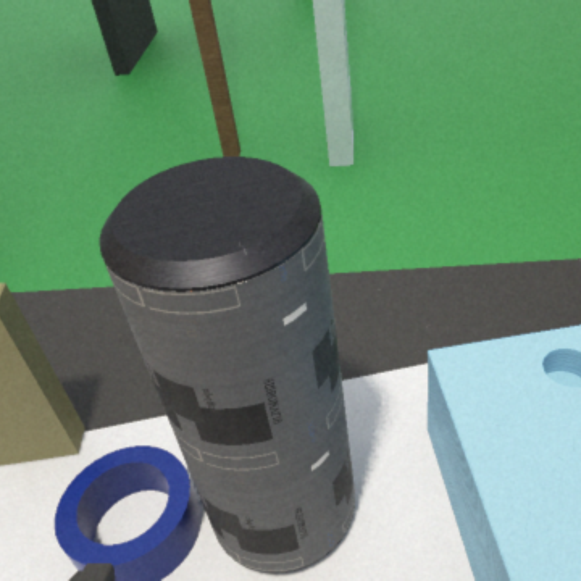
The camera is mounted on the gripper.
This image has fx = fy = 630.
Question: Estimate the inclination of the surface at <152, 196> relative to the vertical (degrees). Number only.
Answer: 90

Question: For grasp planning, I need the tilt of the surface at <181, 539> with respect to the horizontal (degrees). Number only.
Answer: 90

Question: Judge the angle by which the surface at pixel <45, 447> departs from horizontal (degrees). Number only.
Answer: 90

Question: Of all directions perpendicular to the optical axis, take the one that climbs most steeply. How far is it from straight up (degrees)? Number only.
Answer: 39

